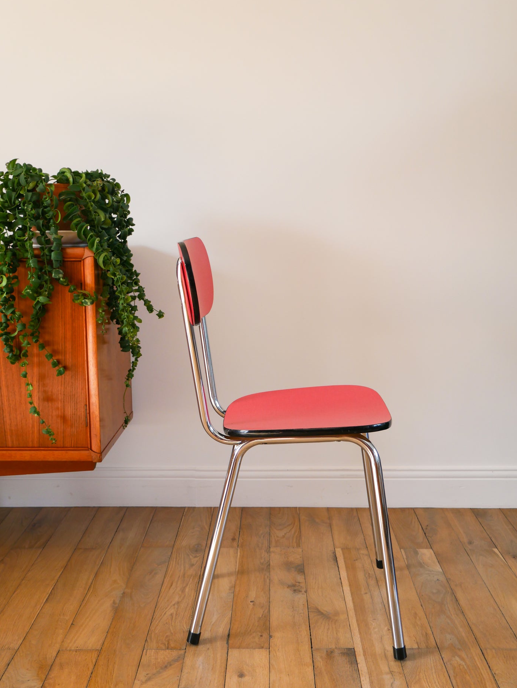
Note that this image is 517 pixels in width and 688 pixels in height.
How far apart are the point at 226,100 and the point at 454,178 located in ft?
2.49

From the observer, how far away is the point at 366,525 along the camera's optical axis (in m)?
1.77

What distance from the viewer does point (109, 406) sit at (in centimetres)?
156

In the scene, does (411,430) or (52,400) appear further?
(411,430)

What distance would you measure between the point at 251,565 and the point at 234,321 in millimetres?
759

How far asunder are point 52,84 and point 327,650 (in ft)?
5.81

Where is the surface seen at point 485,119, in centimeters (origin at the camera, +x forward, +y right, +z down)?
(172, 71, -70)

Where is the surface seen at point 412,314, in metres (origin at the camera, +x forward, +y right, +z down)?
(1.83, 0.51, -0.10)

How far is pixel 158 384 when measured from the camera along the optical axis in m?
1.89

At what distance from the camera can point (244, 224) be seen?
179cm

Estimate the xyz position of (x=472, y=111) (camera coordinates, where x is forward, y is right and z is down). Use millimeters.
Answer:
(1715, 663, -722)

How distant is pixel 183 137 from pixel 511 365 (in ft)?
4.29

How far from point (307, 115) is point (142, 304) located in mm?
804

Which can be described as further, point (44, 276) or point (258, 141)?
point (258, 141)

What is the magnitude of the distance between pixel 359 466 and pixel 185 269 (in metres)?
1.04

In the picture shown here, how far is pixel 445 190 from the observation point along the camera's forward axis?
176 centimetres

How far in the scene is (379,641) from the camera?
1.24 m

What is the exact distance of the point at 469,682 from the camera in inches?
44.2

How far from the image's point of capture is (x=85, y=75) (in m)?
1.73

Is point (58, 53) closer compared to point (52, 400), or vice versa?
point (52, 400)

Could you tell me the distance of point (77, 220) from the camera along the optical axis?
1.35 m
